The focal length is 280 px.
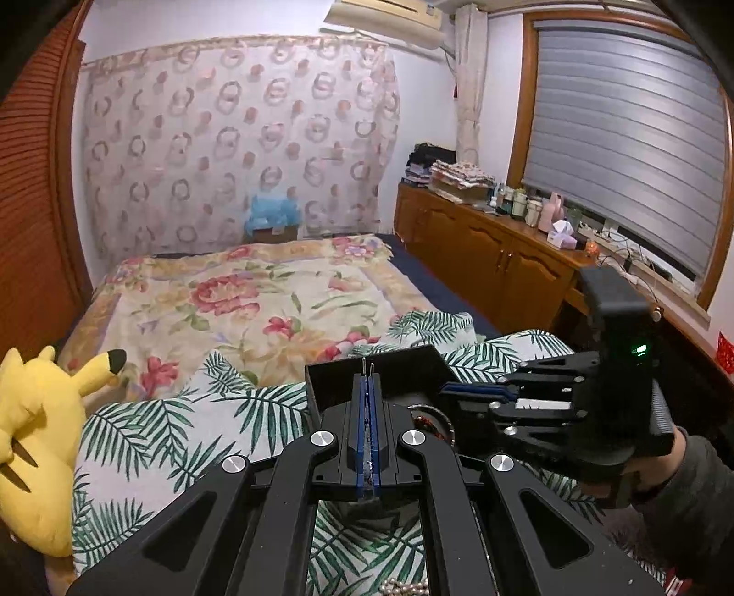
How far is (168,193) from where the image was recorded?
1.392 meters

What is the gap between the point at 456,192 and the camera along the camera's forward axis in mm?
1589

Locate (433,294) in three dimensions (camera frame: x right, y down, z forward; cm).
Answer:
(26.0, -7.1, 108.1)

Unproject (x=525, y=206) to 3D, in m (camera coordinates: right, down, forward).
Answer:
(0.986, -0.660, 1.466)

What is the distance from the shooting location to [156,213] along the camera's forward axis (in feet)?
4.650

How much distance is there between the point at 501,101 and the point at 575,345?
1716 millimetres

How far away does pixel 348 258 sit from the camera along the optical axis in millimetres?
1264

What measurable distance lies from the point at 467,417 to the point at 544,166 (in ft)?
6.264

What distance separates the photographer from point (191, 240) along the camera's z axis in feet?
5.373

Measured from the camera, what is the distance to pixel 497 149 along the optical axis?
1614 millimetres

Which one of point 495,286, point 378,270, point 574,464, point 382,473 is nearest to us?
point 382,473

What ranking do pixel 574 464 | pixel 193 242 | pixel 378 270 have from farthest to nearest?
pixel 193 242, pixel 378 270, pixel 574 464

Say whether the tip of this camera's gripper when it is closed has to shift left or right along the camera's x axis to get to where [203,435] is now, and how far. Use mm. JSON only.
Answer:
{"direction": "left", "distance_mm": 152}

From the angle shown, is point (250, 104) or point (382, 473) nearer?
point (382, 473)

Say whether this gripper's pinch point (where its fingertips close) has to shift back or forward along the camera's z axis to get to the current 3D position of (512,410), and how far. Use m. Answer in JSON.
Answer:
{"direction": "forward", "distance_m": 0.032}

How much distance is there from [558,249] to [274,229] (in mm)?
1642

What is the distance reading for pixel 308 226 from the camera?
1961 mm

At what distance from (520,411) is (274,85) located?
2.047 m

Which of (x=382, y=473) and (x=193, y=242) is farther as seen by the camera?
(x=193, y=242)

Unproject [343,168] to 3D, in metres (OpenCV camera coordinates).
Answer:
(-0.169, -1.028, 1.824)

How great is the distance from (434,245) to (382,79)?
51.74 inches

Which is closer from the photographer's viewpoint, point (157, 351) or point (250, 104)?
point (157, 351)

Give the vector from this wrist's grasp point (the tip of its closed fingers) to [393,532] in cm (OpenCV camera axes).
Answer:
(2.1, 13.6, 4.0)

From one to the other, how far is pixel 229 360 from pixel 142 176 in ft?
5.286

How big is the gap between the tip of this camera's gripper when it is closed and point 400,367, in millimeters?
145

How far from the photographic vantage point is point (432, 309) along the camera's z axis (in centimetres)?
97.9

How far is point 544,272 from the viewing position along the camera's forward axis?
3.708 ft
